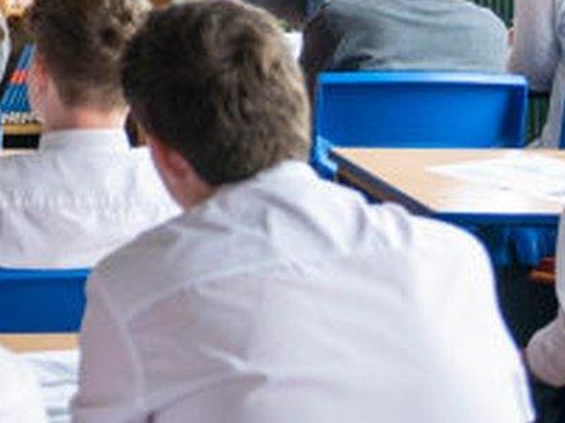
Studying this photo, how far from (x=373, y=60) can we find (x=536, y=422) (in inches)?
68.6

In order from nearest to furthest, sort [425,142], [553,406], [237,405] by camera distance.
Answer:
[237,405] < [553,406] < [425,142]

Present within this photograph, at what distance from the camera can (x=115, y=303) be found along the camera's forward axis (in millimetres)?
2499

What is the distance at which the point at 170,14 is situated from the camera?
8.95ft

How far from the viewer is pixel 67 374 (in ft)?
10.4

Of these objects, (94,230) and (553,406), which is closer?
(94,230)

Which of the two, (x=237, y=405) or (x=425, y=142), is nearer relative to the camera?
(x=237, y=405)

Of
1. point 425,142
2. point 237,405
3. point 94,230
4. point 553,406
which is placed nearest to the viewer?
point 237,405

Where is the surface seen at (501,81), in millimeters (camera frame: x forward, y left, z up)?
(5610, -507, 301)

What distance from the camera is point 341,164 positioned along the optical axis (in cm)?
518

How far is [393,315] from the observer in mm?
2448

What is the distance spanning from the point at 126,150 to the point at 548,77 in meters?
2.61

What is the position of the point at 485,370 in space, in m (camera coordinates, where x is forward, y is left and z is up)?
(2.49, -0.21, -0.16)

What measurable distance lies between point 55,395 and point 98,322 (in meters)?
0.57

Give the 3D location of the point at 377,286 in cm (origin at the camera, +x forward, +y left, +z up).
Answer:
(246, -10, -8)

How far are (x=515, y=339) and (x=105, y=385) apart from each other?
9.99 ft

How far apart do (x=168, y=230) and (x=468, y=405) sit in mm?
362

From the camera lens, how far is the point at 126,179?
381 centimetres

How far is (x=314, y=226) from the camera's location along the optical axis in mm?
2481

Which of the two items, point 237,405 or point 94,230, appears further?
point 94,230

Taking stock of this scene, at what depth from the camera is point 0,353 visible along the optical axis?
2.37 meters

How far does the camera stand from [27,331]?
11.6 ft

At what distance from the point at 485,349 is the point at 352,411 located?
0.58 feet
